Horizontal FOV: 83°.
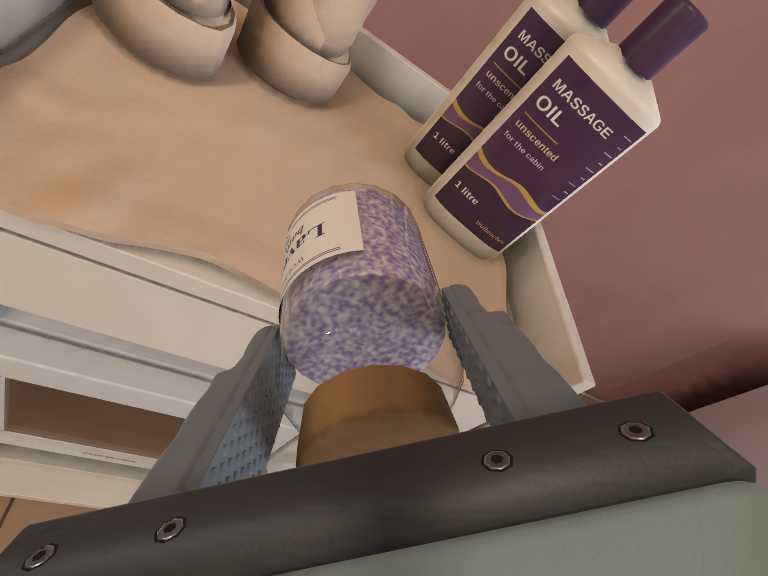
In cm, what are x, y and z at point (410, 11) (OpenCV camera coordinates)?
(4.3, -44.7, 70.7)

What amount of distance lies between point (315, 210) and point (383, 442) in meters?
0.11

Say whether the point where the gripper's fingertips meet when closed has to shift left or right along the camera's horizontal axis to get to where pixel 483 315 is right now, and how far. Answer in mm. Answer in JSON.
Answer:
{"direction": "right", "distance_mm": 39}

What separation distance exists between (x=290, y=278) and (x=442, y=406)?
7.7 centimetres

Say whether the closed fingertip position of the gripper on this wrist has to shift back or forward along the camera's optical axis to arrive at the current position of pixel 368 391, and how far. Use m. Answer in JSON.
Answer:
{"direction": "back", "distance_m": 0.062}

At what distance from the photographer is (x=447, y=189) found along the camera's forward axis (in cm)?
44.8

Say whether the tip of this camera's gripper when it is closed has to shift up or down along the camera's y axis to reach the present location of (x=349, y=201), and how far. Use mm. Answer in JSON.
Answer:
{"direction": "up", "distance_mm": 56}

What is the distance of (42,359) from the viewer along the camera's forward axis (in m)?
0.39

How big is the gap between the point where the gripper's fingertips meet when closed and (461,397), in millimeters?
241

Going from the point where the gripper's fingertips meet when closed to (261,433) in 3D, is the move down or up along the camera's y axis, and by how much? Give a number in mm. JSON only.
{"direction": "down", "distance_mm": 26}

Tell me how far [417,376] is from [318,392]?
0.099 ft

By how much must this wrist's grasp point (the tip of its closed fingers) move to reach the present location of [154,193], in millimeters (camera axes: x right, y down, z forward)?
(-142, -80, 100)

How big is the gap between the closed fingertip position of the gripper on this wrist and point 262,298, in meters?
0.13

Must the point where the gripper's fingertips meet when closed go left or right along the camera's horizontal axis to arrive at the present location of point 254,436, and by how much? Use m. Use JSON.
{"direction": "left", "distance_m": 0.030}

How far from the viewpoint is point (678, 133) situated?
2.854 feet

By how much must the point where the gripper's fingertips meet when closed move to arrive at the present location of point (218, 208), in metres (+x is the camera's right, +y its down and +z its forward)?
(-0.110, -0.075, 0.124)

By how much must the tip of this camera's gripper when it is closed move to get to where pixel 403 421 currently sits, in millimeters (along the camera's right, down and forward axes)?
(13, 18, -64)

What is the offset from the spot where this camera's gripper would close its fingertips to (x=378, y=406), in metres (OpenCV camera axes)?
(0.006, 0.013, -0.067)

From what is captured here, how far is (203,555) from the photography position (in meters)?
0.06

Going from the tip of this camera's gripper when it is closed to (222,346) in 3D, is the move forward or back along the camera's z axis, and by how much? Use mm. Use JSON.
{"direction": "forward", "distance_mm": 149}
